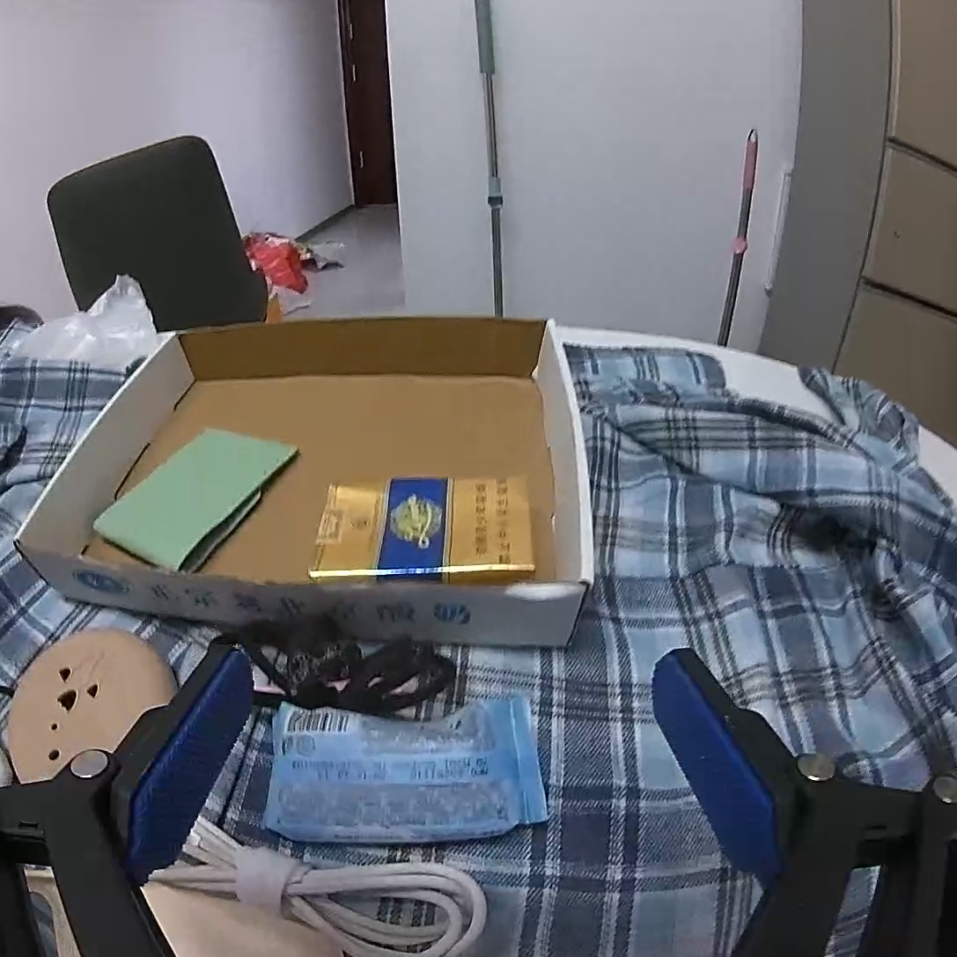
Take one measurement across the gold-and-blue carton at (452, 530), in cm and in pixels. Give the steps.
Physical size: about 8.5 cm
Edge pixels: (318, 530), (531, 530)
Apparent size = 531 - 318 = 213 px
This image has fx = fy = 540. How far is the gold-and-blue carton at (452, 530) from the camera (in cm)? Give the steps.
Depth = focal length * physical size / apparent size = 540 * 8.5 / 213 = 21.5 cm
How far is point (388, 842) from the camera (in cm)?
14.4
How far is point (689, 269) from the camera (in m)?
1.142
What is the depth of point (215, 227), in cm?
91.2
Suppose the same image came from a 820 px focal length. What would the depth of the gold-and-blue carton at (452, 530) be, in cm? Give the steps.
Depth = focal length * physical size / apparent size = 820 * 8.5 / 213 = 32.7 cm
